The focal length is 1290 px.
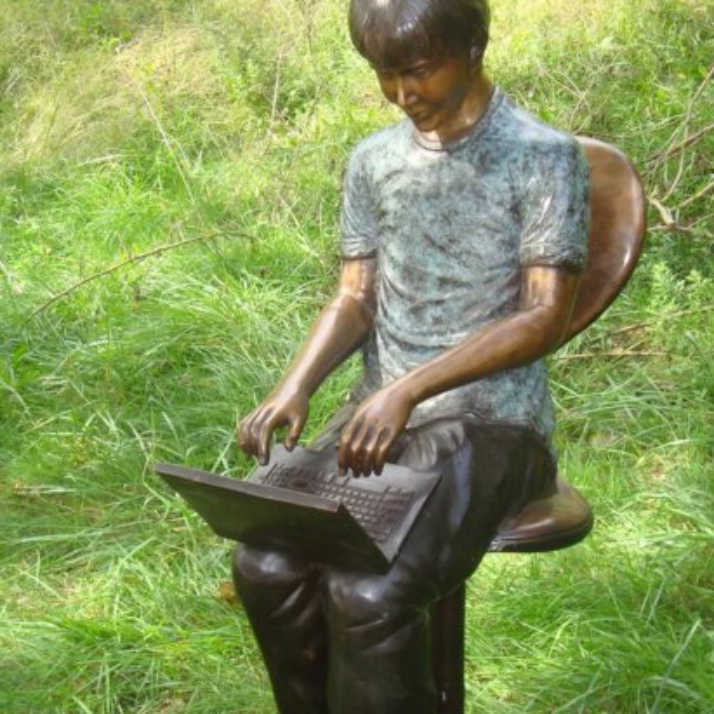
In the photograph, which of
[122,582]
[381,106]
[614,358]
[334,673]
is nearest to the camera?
[334,673]

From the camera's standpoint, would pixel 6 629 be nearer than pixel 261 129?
Yes

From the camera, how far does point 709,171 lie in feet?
15.2

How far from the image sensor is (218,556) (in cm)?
371

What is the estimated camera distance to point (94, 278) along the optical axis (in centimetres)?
504

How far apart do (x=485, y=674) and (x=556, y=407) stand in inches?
48.3

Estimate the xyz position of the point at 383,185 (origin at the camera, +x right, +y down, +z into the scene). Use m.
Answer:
(0.05, -0.32, 2.41)

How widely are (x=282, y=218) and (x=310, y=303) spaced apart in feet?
2.14

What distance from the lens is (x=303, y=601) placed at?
2327 millimetres

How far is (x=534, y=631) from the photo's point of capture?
328 centimetres

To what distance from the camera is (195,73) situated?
6.28 m

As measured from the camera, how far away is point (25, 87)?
6788 millimetres

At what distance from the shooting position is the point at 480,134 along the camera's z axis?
2.30 metres

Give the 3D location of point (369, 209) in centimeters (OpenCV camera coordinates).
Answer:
(2, -28, 247)

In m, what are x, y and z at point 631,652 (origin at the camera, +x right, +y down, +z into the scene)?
(0.65, 0.70, 3.02)

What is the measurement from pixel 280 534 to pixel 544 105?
3.27m

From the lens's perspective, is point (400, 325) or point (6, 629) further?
point (6, 629)

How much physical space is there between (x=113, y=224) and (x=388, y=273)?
3265mm

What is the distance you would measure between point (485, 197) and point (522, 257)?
0.13 metres

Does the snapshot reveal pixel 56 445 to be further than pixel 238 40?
No

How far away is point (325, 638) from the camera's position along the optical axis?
238 centimetres

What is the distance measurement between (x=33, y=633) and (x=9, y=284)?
2068 mm

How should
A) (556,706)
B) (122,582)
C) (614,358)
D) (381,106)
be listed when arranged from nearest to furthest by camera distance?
(556,706), (122,582), (614,358), (381,106)
